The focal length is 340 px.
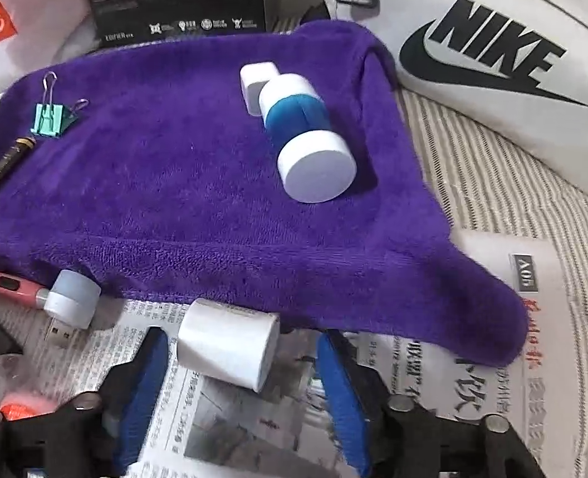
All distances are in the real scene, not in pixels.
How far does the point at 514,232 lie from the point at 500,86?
0.104 m

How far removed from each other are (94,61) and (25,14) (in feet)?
0.465

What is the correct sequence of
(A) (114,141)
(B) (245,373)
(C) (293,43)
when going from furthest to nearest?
(C) (293,43) → (A) (114,141) → (B) (245,373)

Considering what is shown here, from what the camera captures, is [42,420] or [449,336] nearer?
[42,420]

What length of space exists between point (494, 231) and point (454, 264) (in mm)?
85

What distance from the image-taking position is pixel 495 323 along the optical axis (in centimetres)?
11.6

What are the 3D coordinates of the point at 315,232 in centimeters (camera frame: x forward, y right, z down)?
(16.3, 1.0, -0.3)

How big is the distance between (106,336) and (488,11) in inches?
11.66

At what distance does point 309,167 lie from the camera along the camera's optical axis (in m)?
0.154

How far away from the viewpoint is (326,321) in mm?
134

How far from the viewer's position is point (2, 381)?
0.369 feet

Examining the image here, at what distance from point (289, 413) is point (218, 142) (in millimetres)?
159

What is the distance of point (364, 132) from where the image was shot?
197 millimetres

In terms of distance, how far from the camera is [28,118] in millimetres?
233

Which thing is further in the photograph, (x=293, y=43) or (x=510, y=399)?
(x=293, y=43)

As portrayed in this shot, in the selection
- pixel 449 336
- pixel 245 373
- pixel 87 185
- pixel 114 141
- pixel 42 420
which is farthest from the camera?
pixel 114 141

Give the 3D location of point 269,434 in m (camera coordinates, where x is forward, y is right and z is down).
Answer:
(0.114, -0.007, 0.074)

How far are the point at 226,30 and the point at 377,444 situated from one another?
384 mm

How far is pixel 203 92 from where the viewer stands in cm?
24.1

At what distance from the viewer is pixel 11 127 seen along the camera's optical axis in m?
0.221

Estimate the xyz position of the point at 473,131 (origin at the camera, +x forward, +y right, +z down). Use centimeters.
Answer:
(22.9, 14.1, -8.1)

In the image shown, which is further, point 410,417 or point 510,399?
point 510,399

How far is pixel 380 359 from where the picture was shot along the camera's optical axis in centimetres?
13.2
